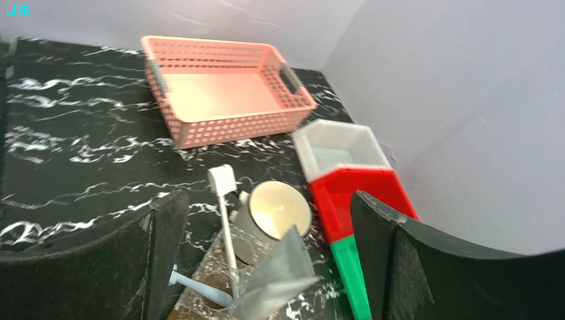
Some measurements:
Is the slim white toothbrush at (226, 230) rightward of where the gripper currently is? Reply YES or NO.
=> NO
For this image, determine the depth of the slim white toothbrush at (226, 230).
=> 31.1cm
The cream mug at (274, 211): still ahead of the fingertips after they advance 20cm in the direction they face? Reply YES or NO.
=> NO
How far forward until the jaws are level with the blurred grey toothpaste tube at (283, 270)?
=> 1.6cm
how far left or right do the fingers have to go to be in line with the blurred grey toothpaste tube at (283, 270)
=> right by 0.9cm
